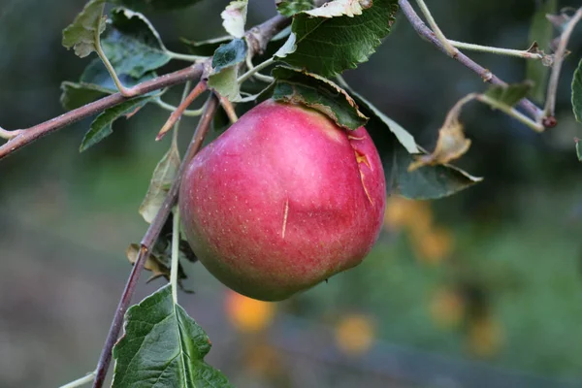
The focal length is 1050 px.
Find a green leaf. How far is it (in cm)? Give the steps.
Location: (406, 156)
Endpoints: (342, 84), (448, 195)
Span in pixels = sqrt((448 - 342)^2 + (195 - 84)^2) = 153 px
Physical span: about 6.2 cm
Depth = focal length * physical span / span in pixels = 1050 * 6.2 / 153 = 42.5 cm
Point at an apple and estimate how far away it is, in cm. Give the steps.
Location: (283, 201)
Endpoints: (188, 242), (378, 158)
Span in pixels = sqrt((378 - 188)^2 + (242 - 158)^2) = 208 px
Physical span: about 7.4 cm
Depth = focal length * physical span / span in pixels = 1050 * 7.4 / 208 = 37.4 cm
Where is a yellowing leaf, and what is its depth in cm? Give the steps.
Location: (160, 183)
Endpoints: (145, 219), (176, 145)
Span in pixels = sqrt((176 - 145)^2 + (219 - 145)^2) = 80 px
Physical span: about 3.2 cm
Depth = focal length * physical span / span in pixels = 1050 * 3.2 / 80 = 42.0 cm
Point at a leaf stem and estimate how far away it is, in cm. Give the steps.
Location: (175, 254)
Endpoints: (174, 303), (177, 206)
Span in pixels = sqrt((177 - 174)^2 + (303 - 206)^2) = 97 px
Physical span: about 3.7 cm
Depth = focal length * physical span / span in pixels = 1050 * 3.7 / 97 = 40.1 cm
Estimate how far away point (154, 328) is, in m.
0.390
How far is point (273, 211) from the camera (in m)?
0.370
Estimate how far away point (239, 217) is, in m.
0.372
